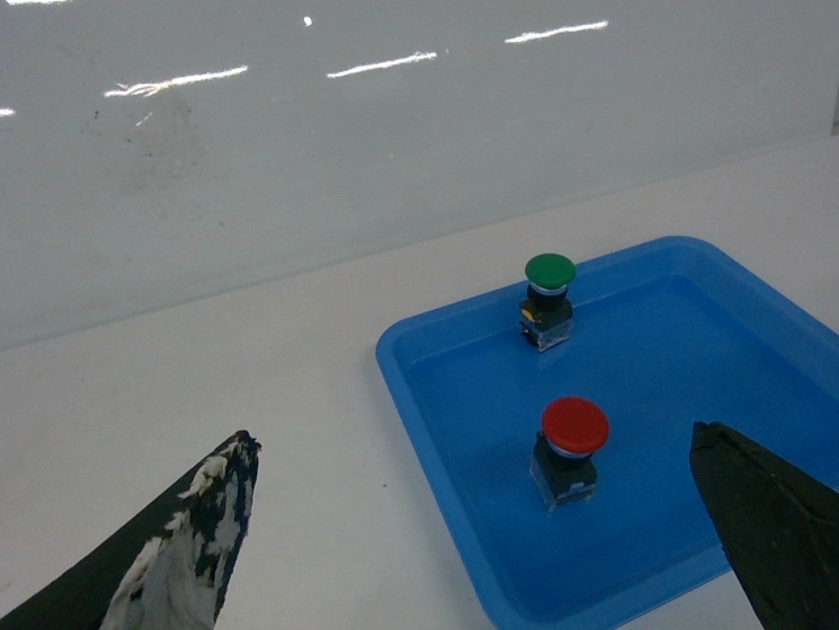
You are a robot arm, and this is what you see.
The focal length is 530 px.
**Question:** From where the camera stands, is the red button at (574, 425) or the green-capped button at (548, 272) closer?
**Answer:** The red button

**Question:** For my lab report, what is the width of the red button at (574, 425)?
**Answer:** 1.4 in

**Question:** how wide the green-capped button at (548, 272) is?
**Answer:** 1.4 in

